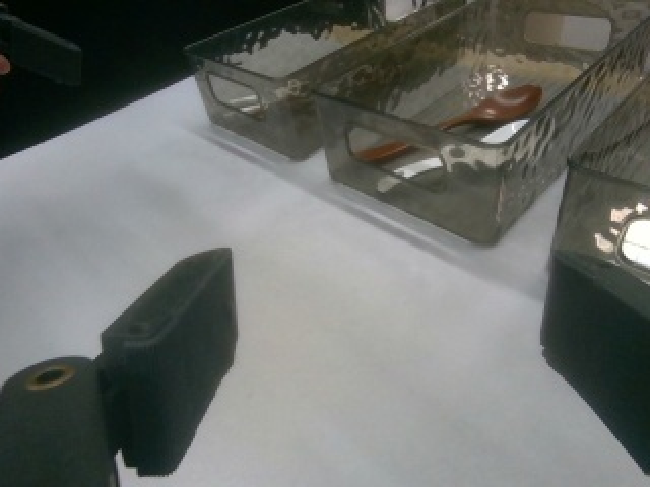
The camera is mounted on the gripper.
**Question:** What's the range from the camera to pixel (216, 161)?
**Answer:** I'd say 0.415 m.

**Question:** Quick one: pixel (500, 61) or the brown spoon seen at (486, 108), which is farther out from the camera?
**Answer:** The more distant is pixel (500, 61).

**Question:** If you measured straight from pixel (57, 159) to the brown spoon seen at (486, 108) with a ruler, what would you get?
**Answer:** Roughly 0.425 m.

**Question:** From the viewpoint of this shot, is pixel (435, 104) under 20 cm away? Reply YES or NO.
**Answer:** NO

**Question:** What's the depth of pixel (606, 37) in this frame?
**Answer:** It's about 0.384 m away.

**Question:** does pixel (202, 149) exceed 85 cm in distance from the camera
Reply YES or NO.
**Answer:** NO

